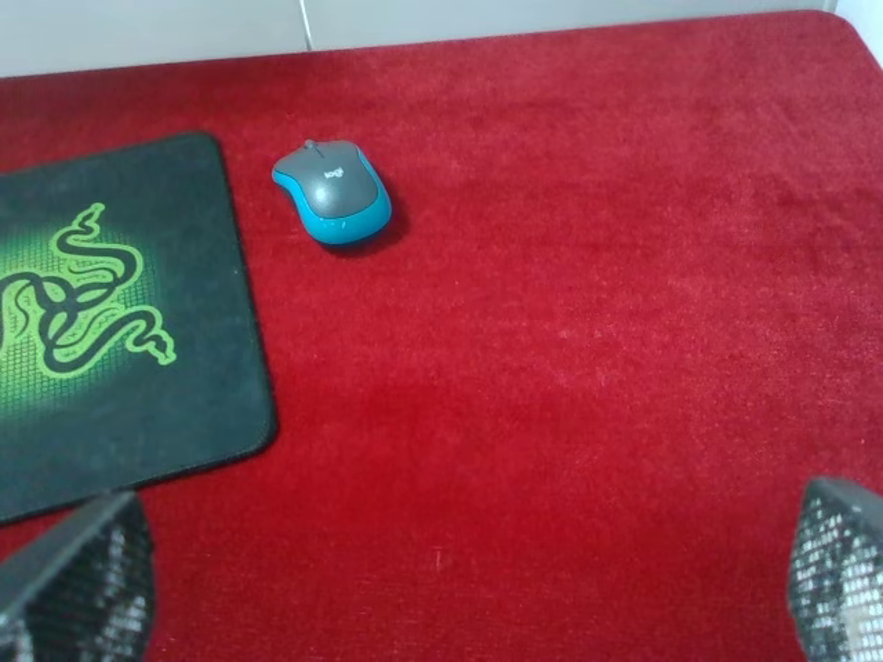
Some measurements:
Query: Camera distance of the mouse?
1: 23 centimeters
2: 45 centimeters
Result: 2
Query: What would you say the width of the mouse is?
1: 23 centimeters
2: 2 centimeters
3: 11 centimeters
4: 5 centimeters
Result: 4
